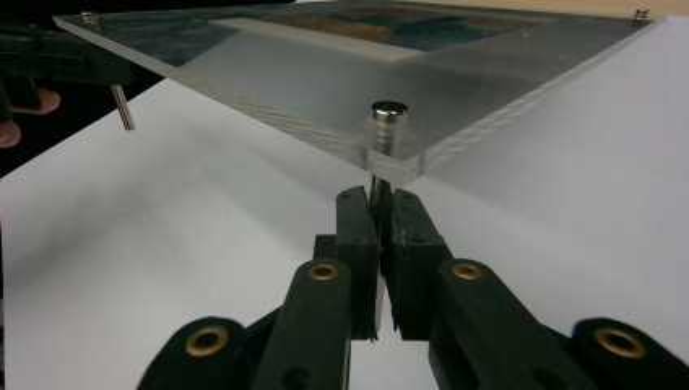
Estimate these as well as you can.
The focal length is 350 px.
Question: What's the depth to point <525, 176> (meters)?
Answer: 0.207 m.

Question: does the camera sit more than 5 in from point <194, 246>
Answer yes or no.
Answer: Yes.

